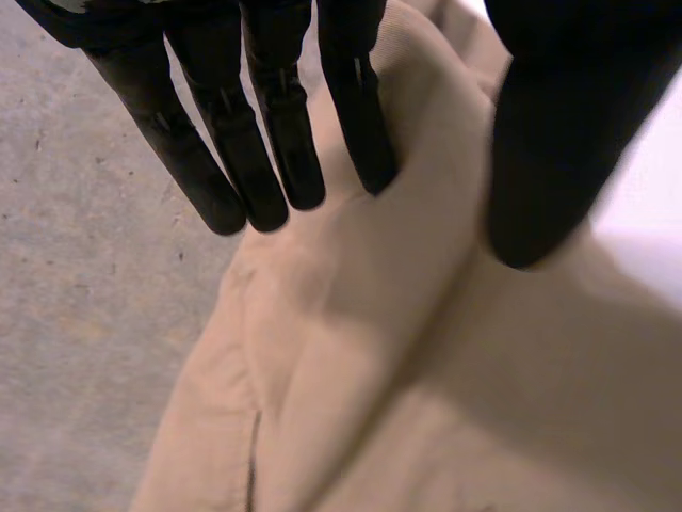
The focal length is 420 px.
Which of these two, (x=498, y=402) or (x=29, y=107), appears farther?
(x=29, y=107)

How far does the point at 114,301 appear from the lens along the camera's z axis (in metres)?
0.42

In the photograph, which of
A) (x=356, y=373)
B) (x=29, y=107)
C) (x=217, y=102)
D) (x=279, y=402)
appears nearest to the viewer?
(x=217, y=102)

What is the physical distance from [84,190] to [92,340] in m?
0.15

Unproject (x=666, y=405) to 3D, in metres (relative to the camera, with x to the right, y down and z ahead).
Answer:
(0.085, 0.038, 0.108)

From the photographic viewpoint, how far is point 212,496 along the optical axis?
0.18 meters

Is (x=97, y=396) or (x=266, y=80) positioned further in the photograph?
(x=97, y=396)

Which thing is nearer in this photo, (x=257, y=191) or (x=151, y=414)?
(x=257, y=191)

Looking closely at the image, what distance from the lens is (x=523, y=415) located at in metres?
0.12

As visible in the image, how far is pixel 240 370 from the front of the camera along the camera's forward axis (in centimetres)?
21.2

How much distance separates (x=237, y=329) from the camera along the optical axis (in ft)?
0.74

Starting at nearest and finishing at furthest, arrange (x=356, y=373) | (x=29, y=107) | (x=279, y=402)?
(x=356, y=373) → (x=279, y=402) → (x=29, y=107)

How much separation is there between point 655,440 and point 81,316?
0.45m

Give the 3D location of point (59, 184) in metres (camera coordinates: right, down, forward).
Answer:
(-0.270, -0.072, 0.396)

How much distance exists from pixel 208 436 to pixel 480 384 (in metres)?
0.13

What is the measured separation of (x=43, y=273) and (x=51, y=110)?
15.4 centimetres

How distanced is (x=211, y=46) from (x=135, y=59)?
1.8 centimetres

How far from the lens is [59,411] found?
40.4 centimetres

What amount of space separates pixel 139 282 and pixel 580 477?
42.2cm

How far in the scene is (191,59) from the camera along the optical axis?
105mm

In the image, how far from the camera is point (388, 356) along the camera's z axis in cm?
14.6

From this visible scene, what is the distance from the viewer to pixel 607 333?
0.12m

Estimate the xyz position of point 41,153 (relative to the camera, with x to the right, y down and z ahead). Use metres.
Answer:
(-0.282, -0.100, 0.388)
